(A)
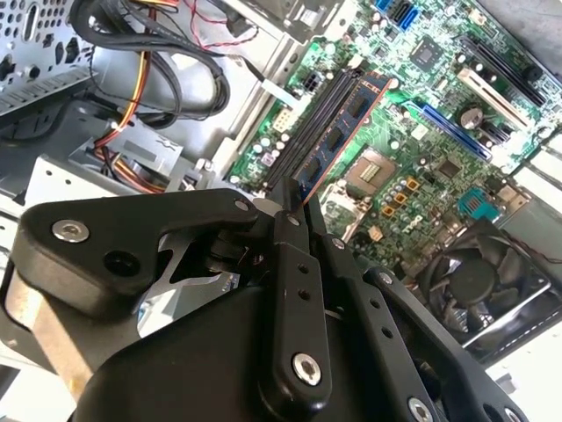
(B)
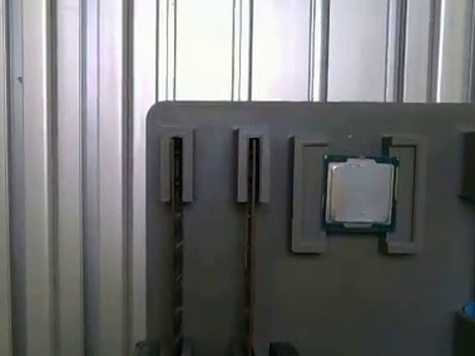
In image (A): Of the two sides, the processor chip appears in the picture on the right.
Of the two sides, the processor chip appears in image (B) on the right.
